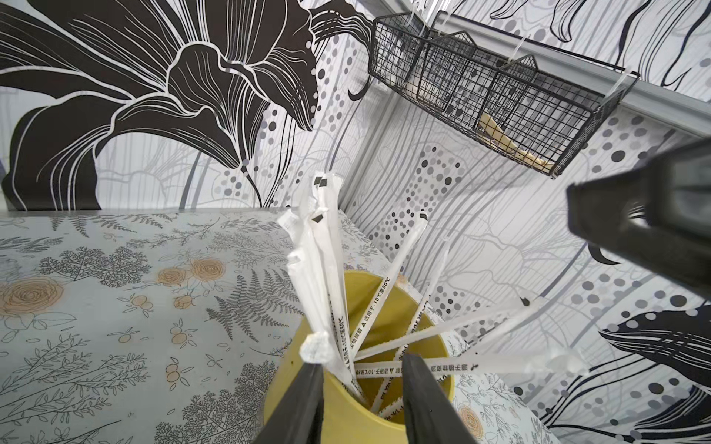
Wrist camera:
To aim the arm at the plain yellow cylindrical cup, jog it 0 cm to the left and 6 cm down.
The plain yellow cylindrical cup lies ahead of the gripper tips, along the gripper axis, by 1 cm.
